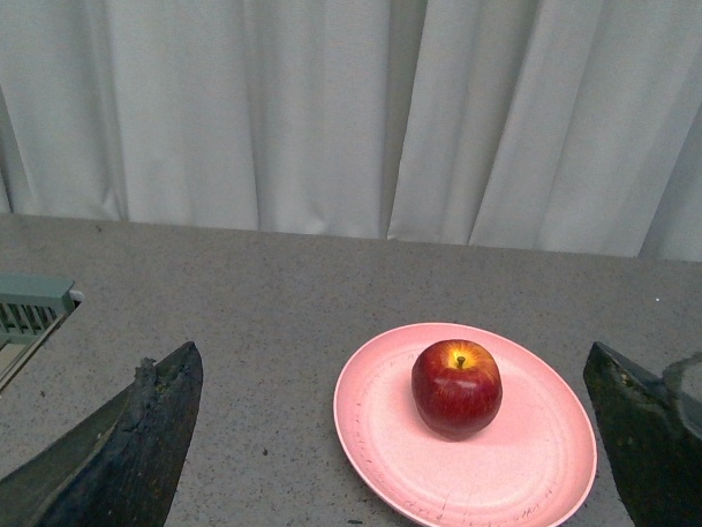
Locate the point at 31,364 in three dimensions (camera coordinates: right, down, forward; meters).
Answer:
(-0.330, 0.105, 0.464)

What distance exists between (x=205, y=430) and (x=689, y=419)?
39.9cm

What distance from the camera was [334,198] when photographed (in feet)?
2.25

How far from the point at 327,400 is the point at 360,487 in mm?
94

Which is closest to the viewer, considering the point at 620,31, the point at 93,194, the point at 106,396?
the point at 106,396

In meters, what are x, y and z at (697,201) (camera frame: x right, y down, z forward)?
(0.512, -0.092, 0.681)

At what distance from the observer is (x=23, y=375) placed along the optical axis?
0.45 m

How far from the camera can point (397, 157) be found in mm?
658

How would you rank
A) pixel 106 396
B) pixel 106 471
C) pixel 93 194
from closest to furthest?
pixel 106 471, pixel 106 396, pixel 93 194

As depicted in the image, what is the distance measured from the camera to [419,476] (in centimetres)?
37.2

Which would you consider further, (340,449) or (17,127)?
(17,127)

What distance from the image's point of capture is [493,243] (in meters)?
0.72

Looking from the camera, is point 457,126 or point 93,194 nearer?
point 457,126

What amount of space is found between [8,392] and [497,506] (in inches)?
17.96

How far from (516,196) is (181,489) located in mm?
558

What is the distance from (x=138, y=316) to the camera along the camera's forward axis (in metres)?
0.54

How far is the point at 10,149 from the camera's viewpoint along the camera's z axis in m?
0.68

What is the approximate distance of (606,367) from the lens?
0.301ft

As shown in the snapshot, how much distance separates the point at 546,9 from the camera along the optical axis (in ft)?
1.75

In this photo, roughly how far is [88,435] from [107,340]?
0.49 meters

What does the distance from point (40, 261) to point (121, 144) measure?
197mm

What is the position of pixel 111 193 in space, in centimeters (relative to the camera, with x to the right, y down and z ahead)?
(-37.9, -11.1, 72.1)

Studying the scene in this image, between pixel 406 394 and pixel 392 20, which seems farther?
pixel 392 20
